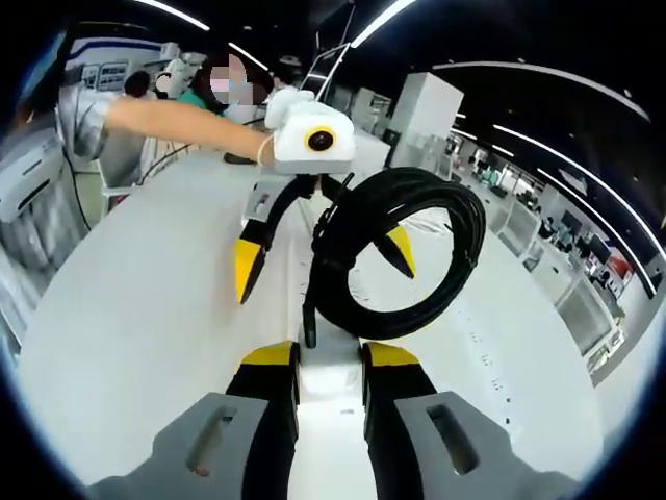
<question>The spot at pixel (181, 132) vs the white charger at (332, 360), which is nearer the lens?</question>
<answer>the white charger at (332, 360)</answer>
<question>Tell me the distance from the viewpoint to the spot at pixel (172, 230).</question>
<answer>26 cm</answer>
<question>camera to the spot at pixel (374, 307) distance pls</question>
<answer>26 cm</answer>
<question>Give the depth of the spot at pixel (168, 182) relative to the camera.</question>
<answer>36 cm</answer>
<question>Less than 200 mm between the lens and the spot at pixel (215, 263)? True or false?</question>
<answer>false</answer>
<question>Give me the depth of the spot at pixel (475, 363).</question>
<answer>22 cm</answer>
